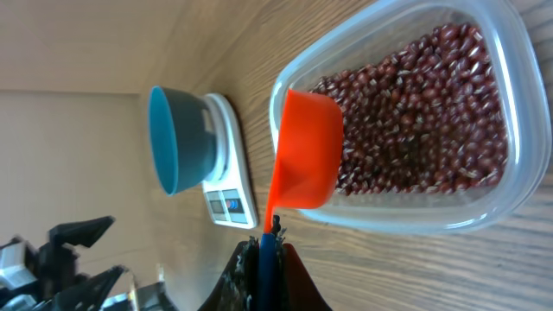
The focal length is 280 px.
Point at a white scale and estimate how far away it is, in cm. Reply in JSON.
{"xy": [227, 190], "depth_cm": 44.4}
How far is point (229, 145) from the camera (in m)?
0.412
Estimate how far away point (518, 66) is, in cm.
9.9
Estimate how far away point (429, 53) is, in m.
0.162
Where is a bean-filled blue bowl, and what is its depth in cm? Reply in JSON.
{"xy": [181, 138], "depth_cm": 36.3}
